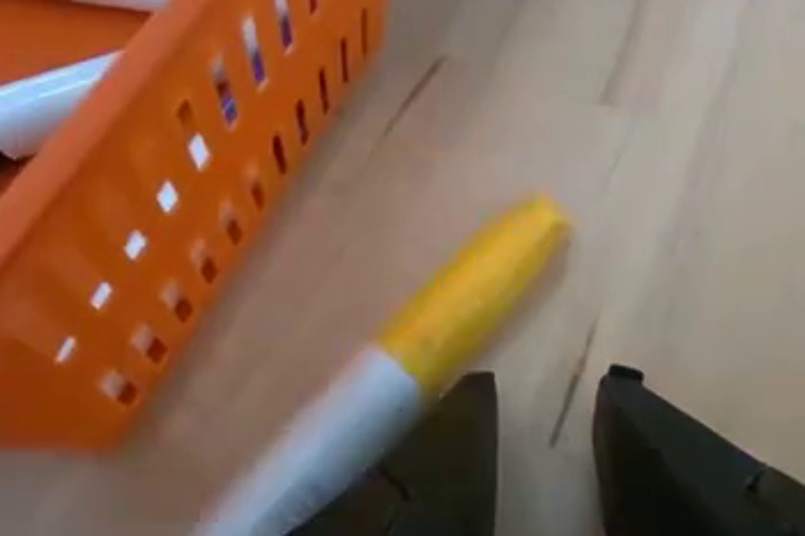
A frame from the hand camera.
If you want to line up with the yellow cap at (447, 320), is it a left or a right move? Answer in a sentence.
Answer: Relative to my fingers, the yellow cap at (447, 320) is on my left.
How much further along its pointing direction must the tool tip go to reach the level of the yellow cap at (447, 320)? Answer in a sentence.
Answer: The fingertips would draw even with the yellow cap at (447, 320) after a forward move of 0.5 centimeters.
